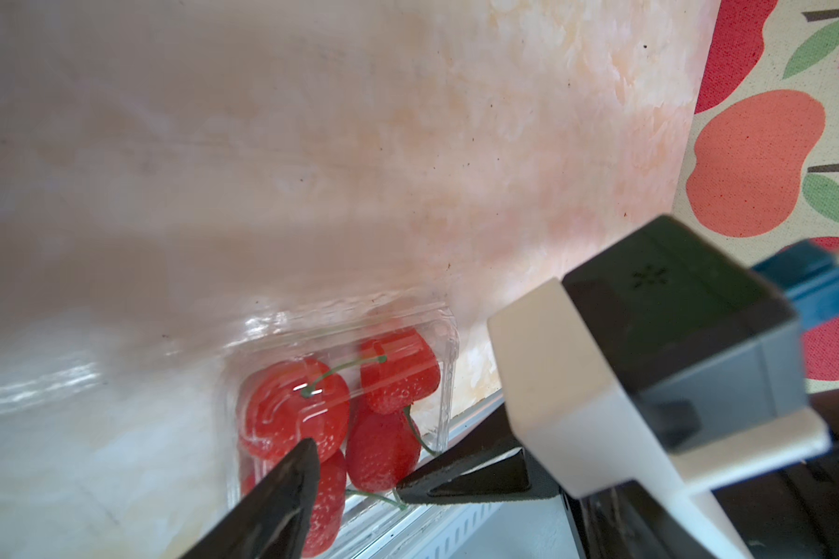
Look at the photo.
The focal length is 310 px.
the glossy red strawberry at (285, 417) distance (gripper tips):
5.6 centimetres
